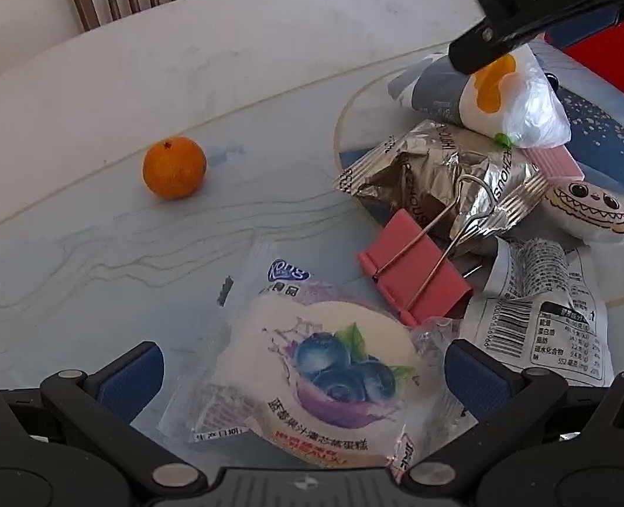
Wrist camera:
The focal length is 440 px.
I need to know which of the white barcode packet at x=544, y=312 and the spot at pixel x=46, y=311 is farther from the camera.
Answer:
spot at pixel x=46, y=311
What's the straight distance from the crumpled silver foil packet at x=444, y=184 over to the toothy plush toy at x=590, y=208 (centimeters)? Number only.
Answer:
8.0
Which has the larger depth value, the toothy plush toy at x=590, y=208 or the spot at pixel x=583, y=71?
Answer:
spot at pixel x=583, y=71
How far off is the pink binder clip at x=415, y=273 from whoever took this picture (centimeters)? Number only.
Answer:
18.8
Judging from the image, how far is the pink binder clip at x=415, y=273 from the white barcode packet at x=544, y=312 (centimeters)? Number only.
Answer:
5.9
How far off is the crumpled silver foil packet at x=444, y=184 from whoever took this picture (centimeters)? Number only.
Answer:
19.5
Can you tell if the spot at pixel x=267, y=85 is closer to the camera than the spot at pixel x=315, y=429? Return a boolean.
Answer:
false
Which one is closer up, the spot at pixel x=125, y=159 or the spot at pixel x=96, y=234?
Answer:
spot at pixel x=96, y=234
